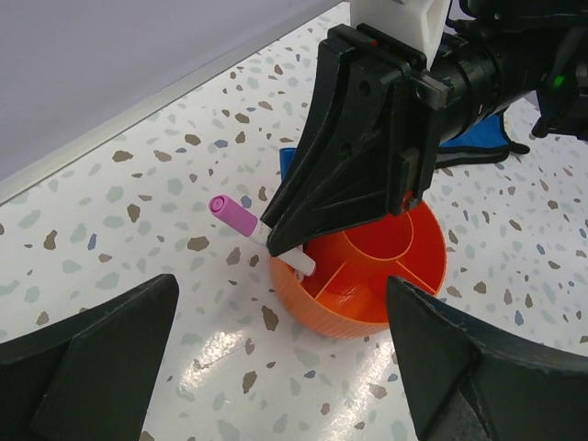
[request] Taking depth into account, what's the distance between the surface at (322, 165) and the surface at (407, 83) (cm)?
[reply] 6 cm
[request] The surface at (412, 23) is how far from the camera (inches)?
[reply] 6 in
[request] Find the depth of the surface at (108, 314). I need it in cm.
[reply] 10 cm
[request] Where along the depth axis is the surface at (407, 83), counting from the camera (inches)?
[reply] 6 in
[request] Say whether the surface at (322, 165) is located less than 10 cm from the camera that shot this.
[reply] No
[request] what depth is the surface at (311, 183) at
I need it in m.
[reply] 0.20 m
